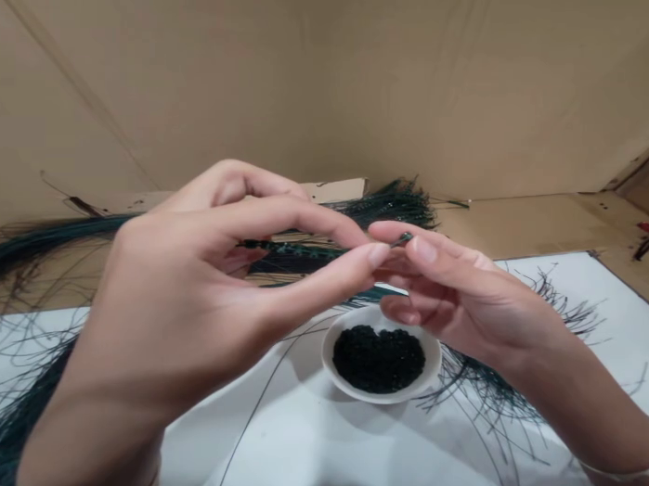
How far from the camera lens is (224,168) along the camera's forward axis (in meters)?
0.12

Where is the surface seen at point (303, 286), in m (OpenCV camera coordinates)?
(-0.007, 0.020, 0.103)

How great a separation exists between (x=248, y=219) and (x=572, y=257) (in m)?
0.52

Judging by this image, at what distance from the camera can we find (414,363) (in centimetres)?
29.6

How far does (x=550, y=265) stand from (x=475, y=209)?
0.566 ft

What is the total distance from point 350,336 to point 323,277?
24.9 cm

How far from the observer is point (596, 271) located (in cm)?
38.9

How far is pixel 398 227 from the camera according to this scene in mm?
130

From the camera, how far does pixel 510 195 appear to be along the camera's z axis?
516mm

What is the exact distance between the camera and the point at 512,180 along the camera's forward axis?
0.48 meters

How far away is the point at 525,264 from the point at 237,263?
443mm

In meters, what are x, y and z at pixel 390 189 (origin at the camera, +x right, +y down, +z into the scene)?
(0.108, -0.114, 0.466)

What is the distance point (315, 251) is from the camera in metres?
0.12

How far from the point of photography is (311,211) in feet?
0.35

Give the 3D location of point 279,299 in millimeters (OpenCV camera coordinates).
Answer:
(-14, 24, 100)

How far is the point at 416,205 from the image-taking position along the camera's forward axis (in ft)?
1.47
